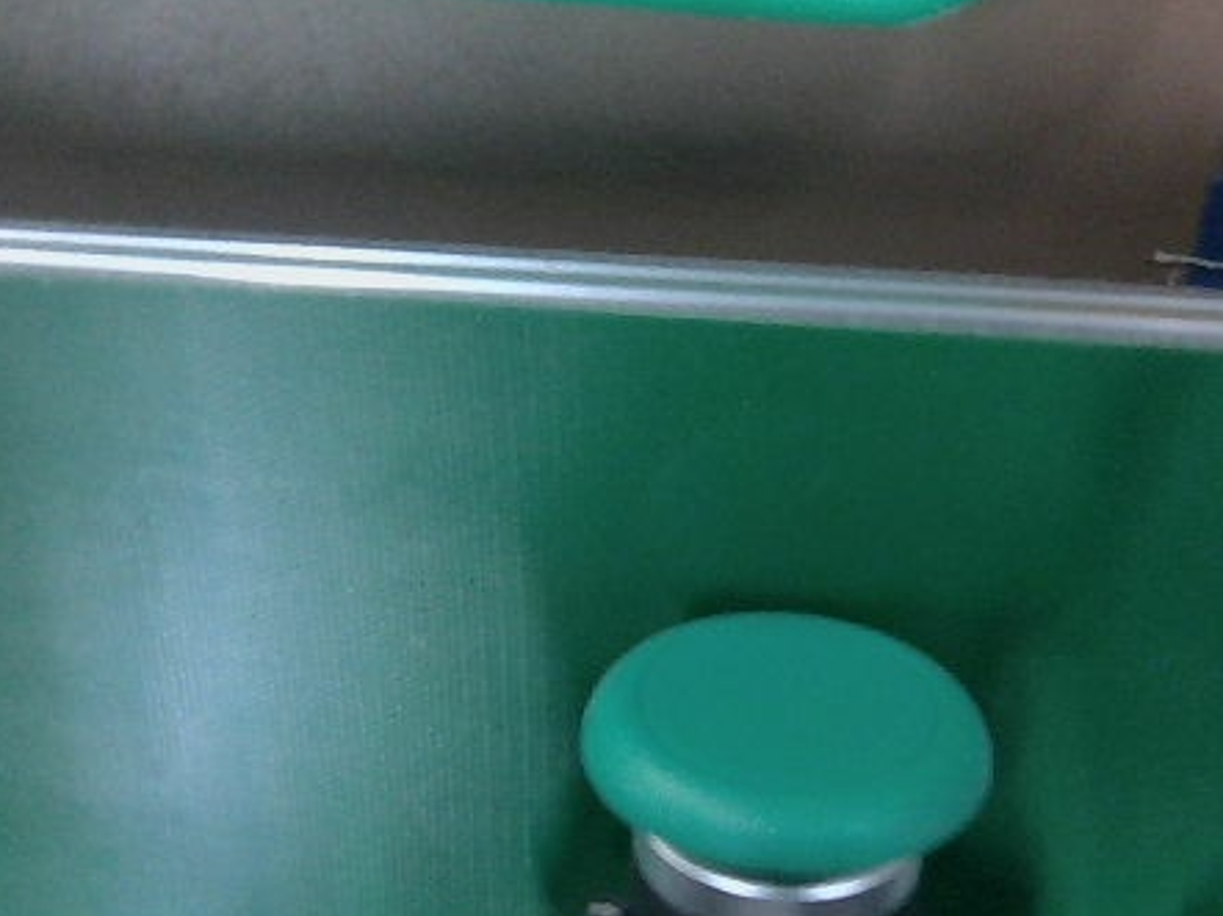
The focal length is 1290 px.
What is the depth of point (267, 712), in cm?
14.9
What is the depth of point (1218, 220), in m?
0.18
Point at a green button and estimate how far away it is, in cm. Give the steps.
Location: (789, 745)
Edges: (582, 747), (989, 747)
Apparent size = 989 - 582 = 407 px
Physical size ≈ 4.1 cm
Depth = focal length * physical size / apparent size = 1290 * 4.1 / 407 = 13.0 cm
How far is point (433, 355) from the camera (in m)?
0.13
